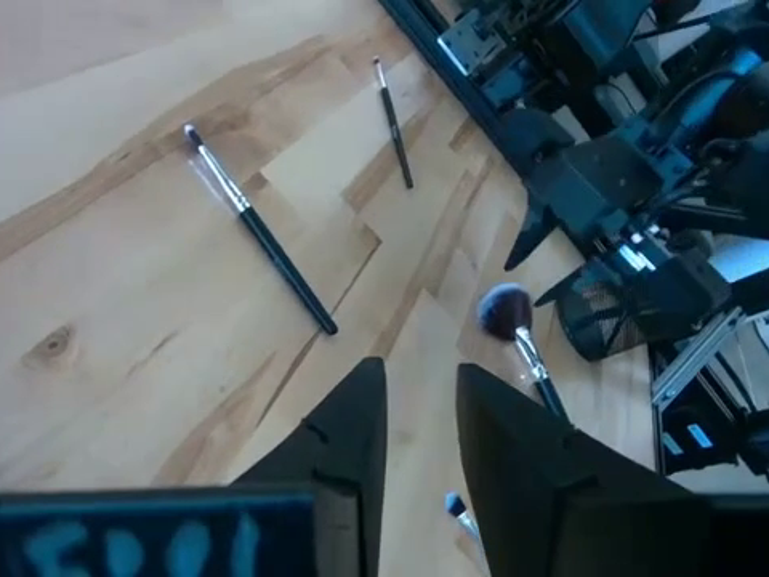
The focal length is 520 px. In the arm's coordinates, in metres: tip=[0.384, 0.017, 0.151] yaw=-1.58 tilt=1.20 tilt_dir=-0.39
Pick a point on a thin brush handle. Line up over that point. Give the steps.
Thin brush handle: at (250, 217)
Going straight down, the gripper lands at: (145, 525)
Error right in the image ≈ 0.005 m
Error up in the image ≈ 0.156 m
Image right, in the arm's axes = (cos(yaw), sin(yaw)) = (cos(-1.58), sin(-1.58)) = (-0.009, -1.000)
Image up, in the arm's axes = (-sin(yaw), cos(yaw)) = (1.000, -0.009)
Move = error right × image right + error up × image up = 0.005 × (-0.009, -1.000) + 0.156 × (1.000, -0.009) = (0.156, -0.006) m
Target = tip + move = (0.384, 0.017) + (0.156, -0.006) = (0.540, 0.011) m
Length of the move = √(0.156² + (-0.006)²) = 0.156 m
Lined up to begin with (within 0.02 m)? 0.156 ≥ 0.02, so no
